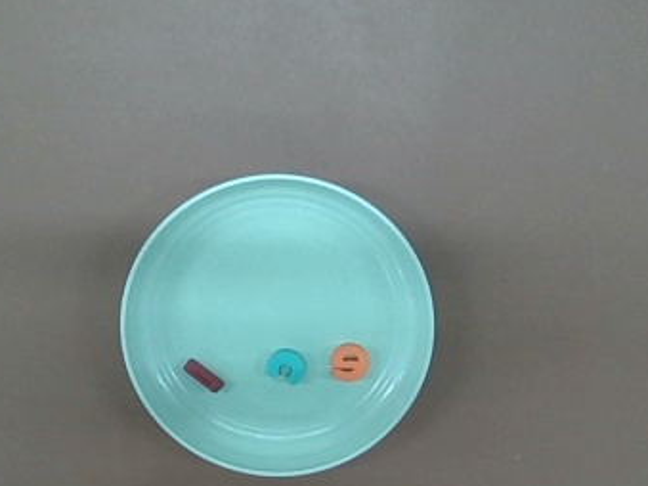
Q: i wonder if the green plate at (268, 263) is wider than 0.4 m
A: No
